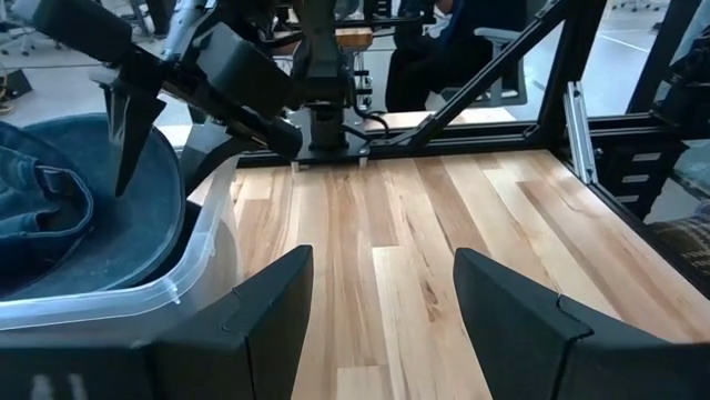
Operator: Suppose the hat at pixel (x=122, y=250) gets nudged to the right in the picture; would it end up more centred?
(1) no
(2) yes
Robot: 2
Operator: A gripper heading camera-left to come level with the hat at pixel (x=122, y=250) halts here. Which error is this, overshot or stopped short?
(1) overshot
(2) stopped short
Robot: 2
